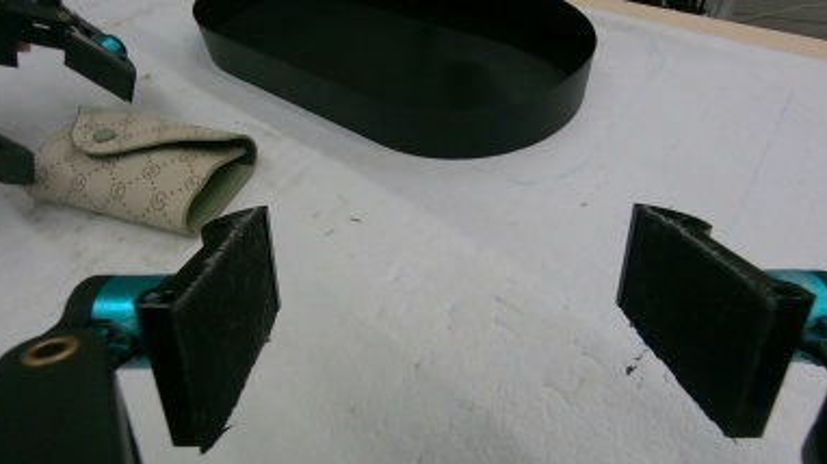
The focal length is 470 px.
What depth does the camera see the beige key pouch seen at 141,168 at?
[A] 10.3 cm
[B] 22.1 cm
B
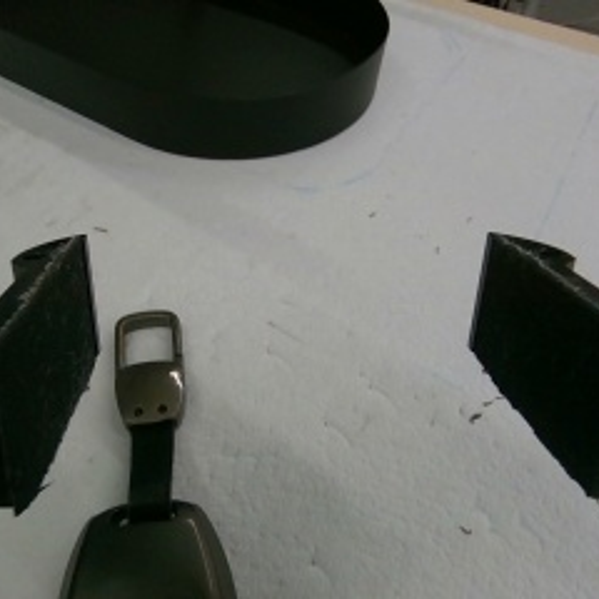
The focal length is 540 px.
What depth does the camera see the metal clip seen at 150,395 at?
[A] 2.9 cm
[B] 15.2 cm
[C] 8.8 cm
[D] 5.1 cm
B
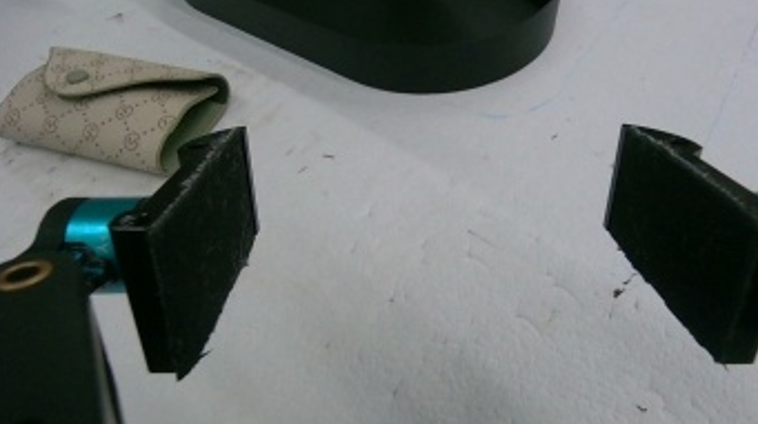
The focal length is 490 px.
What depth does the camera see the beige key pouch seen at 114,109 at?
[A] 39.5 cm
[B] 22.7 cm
B
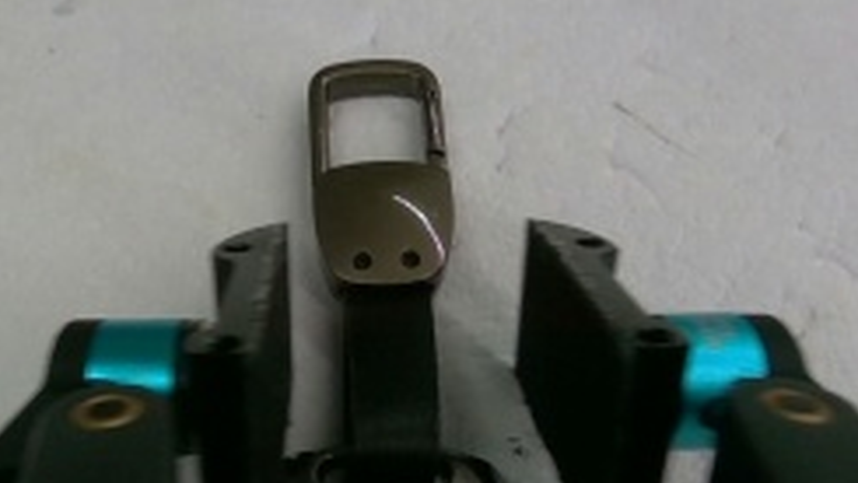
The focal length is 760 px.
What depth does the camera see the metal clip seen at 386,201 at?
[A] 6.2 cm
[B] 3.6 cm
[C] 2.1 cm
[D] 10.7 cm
D
